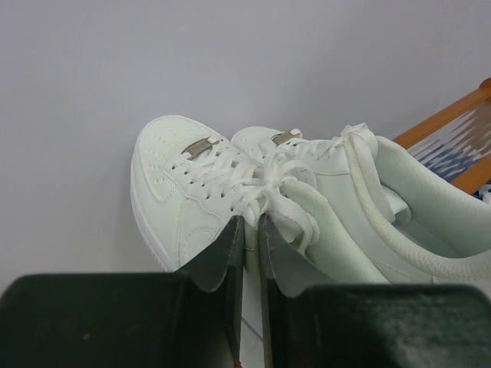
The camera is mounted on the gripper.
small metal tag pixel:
[199, 146]
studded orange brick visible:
false
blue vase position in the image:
not in view
